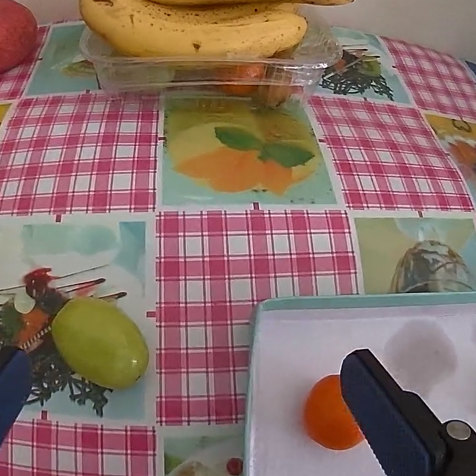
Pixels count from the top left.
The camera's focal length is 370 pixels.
Going straight to the green fruit @ [97, 339] from the round orange tangerine @ [329, 424], does the wrist move toward the image's left or right side?
Left.

Which thirds line could the green fruit @ [97, 339] reach without crossing the centre of the frame: left or right?
Left.

Would the round orange tangerine @ [329, 424] have to move rightward in the picture to reach its centre?
No.

